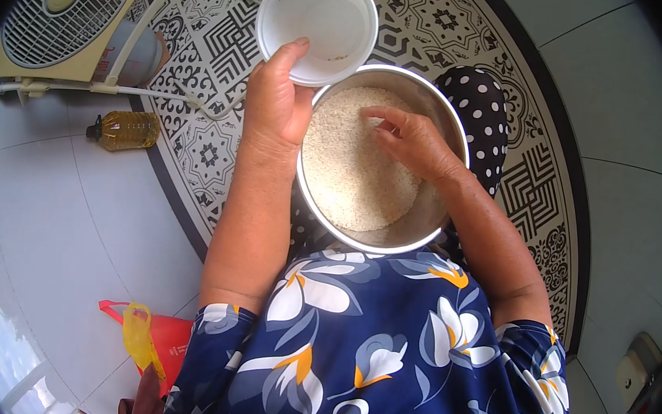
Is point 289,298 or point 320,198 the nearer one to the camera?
point 289,298

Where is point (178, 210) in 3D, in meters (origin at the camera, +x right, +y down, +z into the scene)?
(-0.646, 0.009, 0.899)

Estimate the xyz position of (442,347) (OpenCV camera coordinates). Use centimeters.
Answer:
(9.9, 12.2, 17.5)

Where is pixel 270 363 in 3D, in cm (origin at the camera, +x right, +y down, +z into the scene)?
(-5.0, 13.2, 17.2)

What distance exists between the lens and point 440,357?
0.17 meters

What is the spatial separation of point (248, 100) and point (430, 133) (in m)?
0.21

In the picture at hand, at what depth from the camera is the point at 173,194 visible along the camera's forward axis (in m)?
0.89

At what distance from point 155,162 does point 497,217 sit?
1.17 metres

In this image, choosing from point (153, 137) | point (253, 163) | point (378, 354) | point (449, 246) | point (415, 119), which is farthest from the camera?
point (153, 137)

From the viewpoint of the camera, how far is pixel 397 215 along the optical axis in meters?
0.40

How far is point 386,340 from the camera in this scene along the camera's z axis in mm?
196

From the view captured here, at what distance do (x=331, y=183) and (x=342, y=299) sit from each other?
179 millimetres

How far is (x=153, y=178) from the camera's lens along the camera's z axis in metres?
0.87

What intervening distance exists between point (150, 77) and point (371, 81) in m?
1.04

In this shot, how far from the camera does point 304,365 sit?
176mm

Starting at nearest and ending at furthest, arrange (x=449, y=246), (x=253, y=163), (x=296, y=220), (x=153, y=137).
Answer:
(x=253, y=163), (x=449, y=246), (x=296, y=220), (x=153, y=137)

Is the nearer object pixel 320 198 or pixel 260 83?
pixel 260 83

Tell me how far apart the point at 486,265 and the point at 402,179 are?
20.8cm

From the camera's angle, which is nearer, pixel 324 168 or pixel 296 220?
pixel 324 168

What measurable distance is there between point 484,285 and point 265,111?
30.5 cm

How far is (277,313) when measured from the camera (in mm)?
210

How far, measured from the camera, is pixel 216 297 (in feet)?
0.78

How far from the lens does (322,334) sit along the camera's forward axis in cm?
19.8
